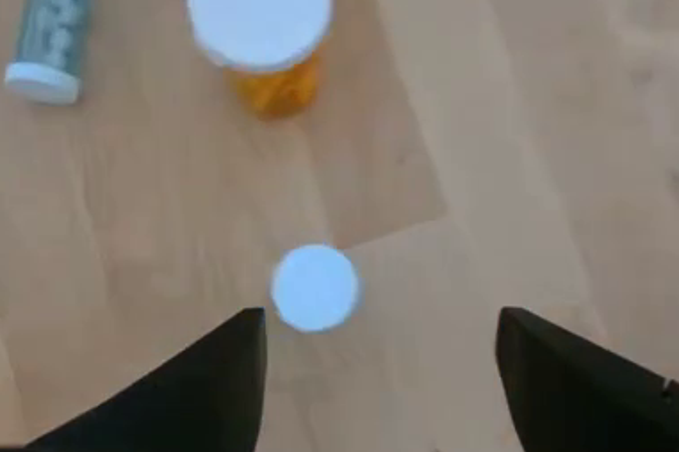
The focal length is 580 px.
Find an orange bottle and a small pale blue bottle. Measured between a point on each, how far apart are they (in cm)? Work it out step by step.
Orange bottle: pixel (264, 11), depth: about 17.8 cm
Small pale blue bottle: pixel (318, 289), depth: about 17.5 cm
Gap across the image: about 8.7 cm
Depth gap = 17.8 - 17.5 = 0.3 cm
Total distance = sqrt(gap across the image^2 + depth gap^2) = sqrt(8.7^2 + 0.3^2) = 8.7 cm
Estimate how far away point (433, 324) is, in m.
0.233
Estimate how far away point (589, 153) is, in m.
0.241
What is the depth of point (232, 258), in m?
0.235
